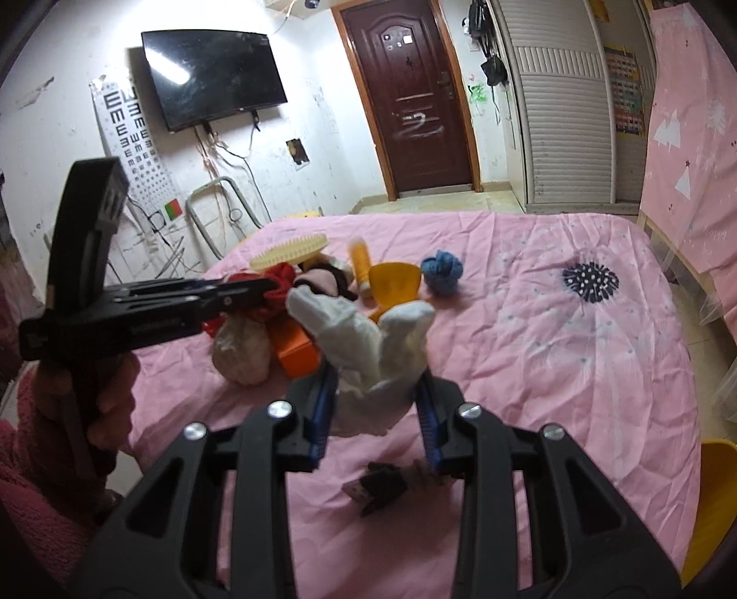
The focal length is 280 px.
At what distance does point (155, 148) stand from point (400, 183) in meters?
2.193

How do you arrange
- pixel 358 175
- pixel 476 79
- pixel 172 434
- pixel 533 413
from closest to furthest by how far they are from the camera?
pixel 533 413
pixel 172 434
pixel 476 79
pixel 358 175

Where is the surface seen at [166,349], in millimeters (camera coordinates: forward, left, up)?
(257, 237, -67)

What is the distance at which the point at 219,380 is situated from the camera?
0.656ft

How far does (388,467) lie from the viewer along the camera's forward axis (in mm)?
112

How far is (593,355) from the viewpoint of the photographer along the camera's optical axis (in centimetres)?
13.1

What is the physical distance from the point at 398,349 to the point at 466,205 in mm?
2340

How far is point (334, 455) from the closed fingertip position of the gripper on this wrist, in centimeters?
5.7

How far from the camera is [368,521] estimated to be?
0.099 m

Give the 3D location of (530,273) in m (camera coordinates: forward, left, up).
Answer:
(0.207, -0.129, 0.014)

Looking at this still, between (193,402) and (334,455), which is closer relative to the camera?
(334,455)

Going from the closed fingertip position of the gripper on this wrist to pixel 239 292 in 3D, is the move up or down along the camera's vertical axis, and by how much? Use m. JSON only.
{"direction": "up", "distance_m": 0.035}

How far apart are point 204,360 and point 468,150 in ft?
8.446

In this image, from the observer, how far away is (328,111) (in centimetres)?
214.2

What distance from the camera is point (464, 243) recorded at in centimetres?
26.8

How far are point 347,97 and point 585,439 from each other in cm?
272.6

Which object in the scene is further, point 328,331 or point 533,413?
point 533,413

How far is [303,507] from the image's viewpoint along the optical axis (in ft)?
0.357

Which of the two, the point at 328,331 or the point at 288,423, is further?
the point at 328,331

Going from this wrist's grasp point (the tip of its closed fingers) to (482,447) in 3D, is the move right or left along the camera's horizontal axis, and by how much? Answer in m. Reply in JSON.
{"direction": "right", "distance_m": 0.027}

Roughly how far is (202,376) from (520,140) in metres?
2.043

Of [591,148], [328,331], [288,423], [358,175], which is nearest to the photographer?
[288,423]

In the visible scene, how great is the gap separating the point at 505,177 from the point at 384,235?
8.035 feet

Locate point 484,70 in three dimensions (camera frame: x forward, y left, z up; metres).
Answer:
(1.342, -0.735, 1.448)

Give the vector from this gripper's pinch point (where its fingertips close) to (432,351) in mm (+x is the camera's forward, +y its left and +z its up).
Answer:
(48, -37, -2)

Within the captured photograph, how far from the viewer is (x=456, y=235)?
285 mm

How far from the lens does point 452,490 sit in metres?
0.104
